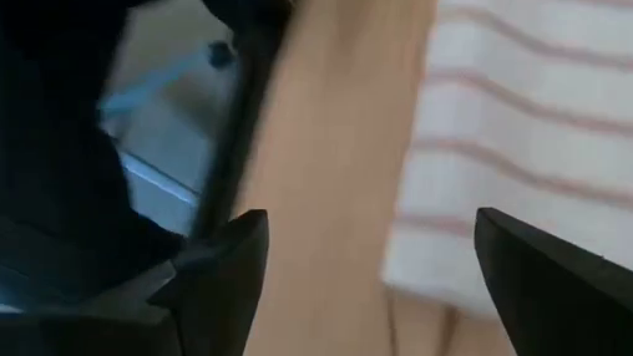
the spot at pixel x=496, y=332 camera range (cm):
16
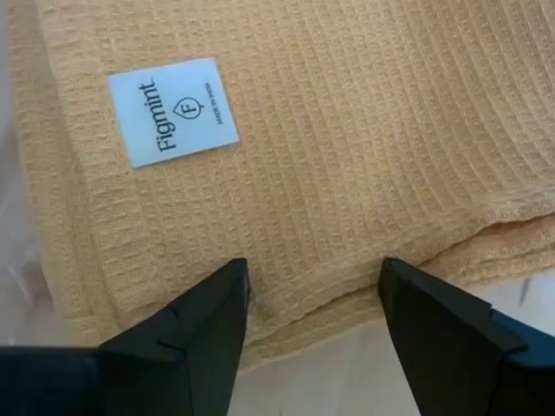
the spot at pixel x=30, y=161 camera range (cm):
11
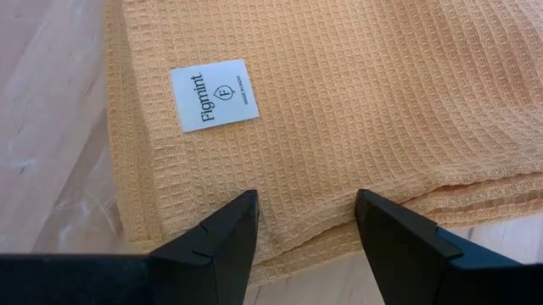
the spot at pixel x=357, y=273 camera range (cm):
13
